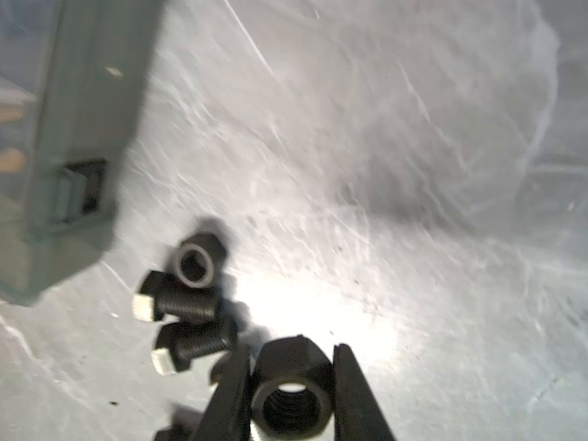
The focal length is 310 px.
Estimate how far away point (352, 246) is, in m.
0.148
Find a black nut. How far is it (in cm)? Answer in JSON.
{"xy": [199, 257], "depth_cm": 16.6}
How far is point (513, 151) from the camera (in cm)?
12.5
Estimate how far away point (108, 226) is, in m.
0.176
